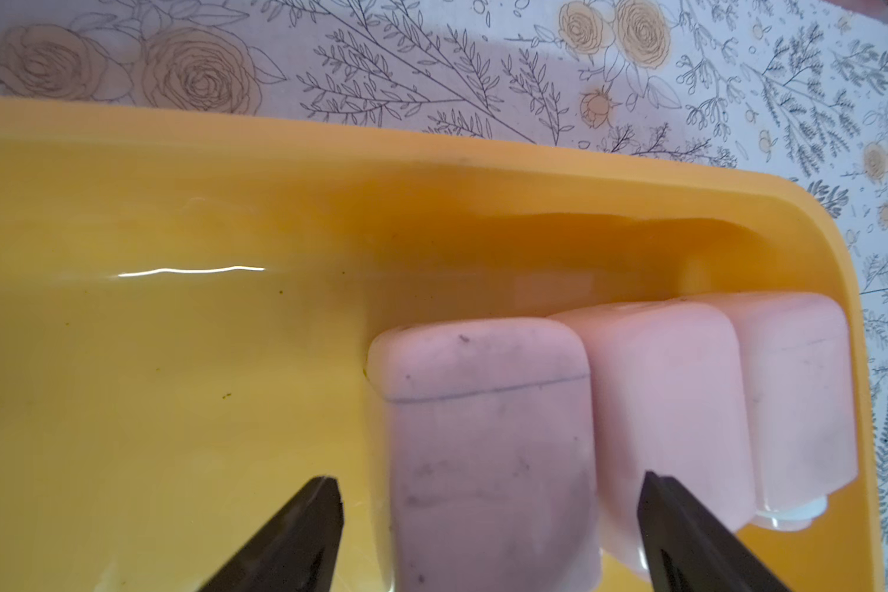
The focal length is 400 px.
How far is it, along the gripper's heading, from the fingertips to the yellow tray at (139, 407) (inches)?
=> The yellow tray at (139, 407) is 1.4 inches ahead.
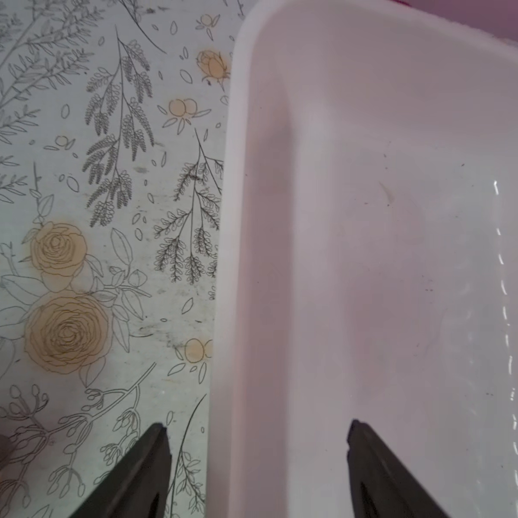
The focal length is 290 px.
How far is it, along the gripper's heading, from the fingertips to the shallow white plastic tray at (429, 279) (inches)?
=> The shallow white plastic tray at (429, 279) is 4.9 inches ahead.
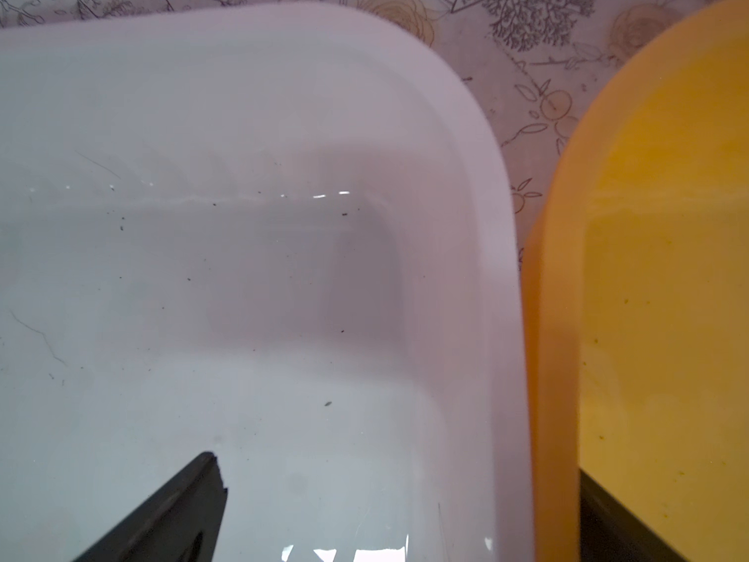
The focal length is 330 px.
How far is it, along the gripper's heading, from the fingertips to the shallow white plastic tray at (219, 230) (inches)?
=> The shallow white plastic tray at (219, 230) is 3.0 inches ahead.
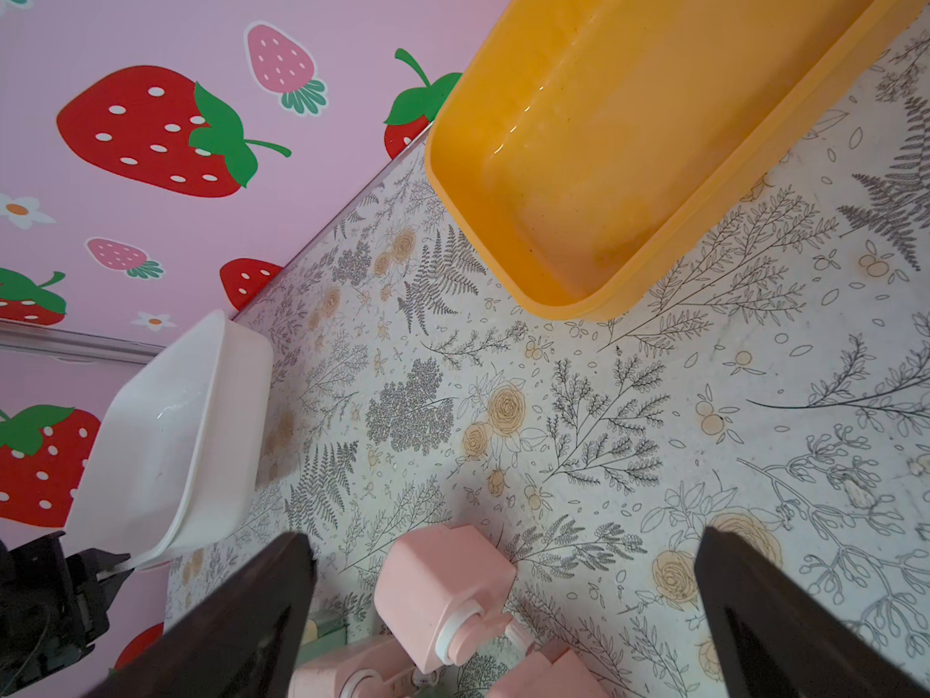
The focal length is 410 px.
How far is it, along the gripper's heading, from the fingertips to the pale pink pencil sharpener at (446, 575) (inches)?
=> The pale pink pencil sharpener at (446, 575) is 4.2 inches ahead.
